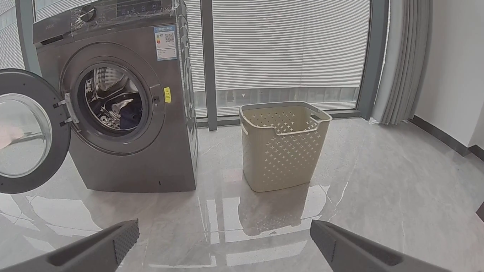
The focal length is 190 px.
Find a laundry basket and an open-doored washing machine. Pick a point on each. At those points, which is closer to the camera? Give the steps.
Laundry basket: at (284, 136), depth ≈ 69.2 cm
Open-doored washing machine: at (92, 66), depth ≈ 55.9 cm
Compare the depths: 55.9 < 69.2
Closer: open-doored washing machine
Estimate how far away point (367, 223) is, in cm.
60.5
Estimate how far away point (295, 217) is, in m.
0.690
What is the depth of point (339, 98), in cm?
159.1
